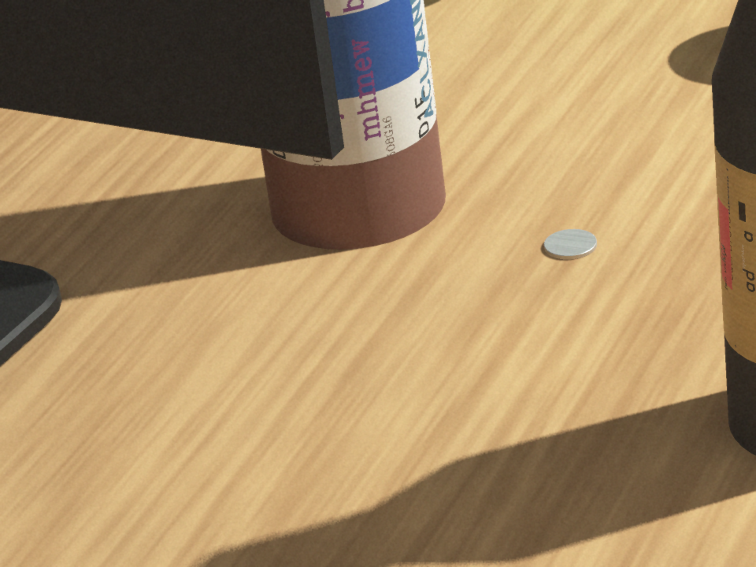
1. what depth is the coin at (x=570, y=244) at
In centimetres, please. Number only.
98.1
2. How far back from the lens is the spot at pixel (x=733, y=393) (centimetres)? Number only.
84.4
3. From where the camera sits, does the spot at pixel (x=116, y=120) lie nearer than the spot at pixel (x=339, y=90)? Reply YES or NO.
YES
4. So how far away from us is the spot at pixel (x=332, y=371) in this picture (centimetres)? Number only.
92.4
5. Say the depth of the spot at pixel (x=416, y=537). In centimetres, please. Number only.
82.7
